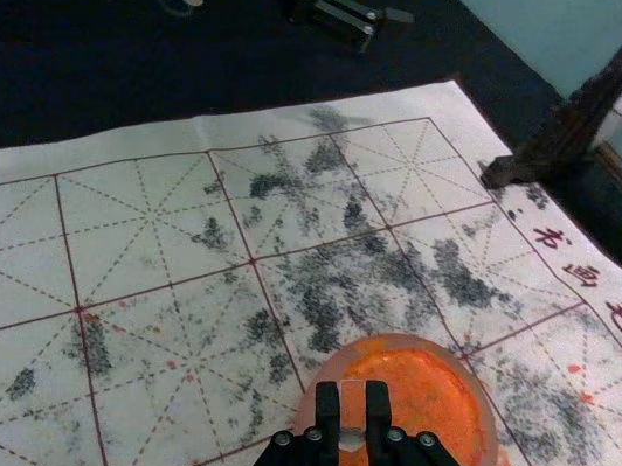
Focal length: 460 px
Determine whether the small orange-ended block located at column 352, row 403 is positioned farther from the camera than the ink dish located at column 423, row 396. Nope.
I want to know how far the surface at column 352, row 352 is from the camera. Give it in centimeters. 24.2 cm.
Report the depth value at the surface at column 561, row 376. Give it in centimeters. 26.5 cm.
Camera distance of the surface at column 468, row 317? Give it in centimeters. 28.6 cm.
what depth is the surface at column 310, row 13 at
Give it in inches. 10.7 in.
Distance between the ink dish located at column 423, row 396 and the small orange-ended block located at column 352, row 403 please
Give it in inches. 3.9 in.
